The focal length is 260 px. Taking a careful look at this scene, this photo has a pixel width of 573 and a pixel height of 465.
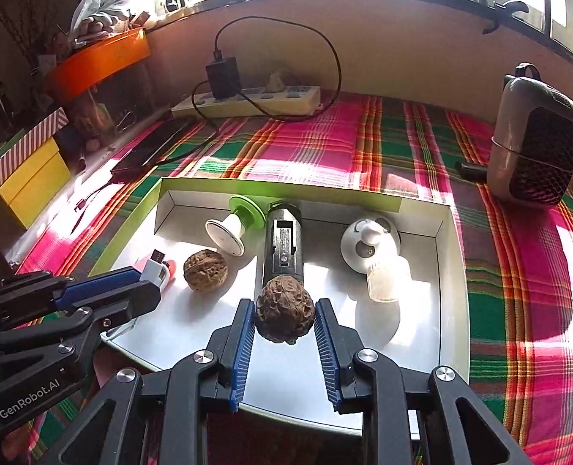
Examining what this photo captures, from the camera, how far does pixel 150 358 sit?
14.1 cm

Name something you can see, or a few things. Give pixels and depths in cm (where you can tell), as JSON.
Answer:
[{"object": "white open box", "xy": [451, 254], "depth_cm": 14.4}, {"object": "white round gadget", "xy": [368, 242], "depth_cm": 16.1}, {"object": "brown walnut", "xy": [285, 314], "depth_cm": 10.2}, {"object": "grey mesh-fronted heater", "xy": [537, 145]}, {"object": "power strip", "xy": [246, 106], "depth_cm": 36.4}, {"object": "orange tray", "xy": [101, 62], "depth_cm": 30.4}]

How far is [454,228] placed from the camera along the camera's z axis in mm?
142

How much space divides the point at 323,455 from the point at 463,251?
17.4 cm

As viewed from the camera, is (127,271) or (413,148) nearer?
(127,271)

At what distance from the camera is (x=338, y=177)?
243 millimetres

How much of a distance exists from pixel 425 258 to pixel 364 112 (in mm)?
272

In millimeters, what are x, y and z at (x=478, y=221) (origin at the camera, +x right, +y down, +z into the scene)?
(174, -12, 189)

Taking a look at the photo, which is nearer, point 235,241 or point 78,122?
point 235,241

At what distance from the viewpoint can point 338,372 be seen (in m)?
0.072

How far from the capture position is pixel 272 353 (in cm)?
14.1

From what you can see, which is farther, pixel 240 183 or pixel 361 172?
pixel 361 172

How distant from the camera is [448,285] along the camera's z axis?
14.0 cm

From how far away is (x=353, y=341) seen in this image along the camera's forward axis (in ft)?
0.288

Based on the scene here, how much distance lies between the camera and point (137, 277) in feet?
0.466

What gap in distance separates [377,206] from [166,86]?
57.0 cm

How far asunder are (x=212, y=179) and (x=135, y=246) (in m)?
0.087

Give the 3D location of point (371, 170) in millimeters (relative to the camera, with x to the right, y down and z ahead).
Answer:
(85, -63, 247)
